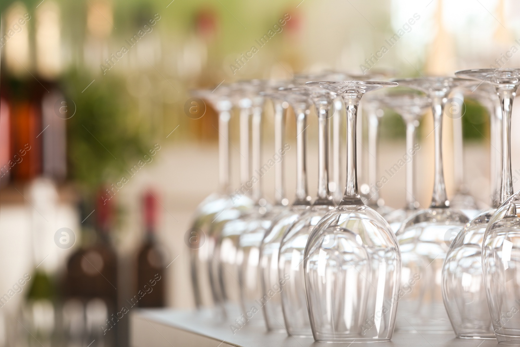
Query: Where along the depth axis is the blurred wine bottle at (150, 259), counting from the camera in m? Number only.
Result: 2.58
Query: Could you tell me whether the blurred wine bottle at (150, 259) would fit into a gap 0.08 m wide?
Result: Yes
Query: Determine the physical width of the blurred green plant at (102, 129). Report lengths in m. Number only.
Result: 0.25
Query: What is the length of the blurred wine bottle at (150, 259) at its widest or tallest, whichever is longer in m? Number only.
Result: 0.27
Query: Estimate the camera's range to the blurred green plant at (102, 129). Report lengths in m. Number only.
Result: 2.59
